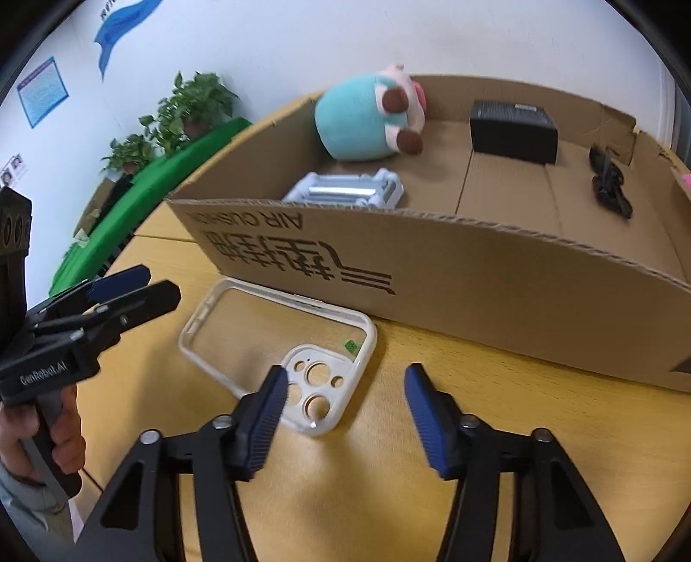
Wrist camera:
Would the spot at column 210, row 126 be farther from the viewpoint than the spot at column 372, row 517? Yes
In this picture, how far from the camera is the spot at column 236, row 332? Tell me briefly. It's roughly 0.179m from the lens.
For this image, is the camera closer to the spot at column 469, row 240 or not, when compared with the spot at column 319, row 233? Yes
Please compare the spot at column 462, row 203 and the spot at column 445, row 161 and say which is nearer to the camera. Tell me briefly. The spot at column 462, row 203, I think.
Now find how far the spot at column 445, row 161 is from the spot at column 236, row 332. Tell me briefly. 0.248m or so.
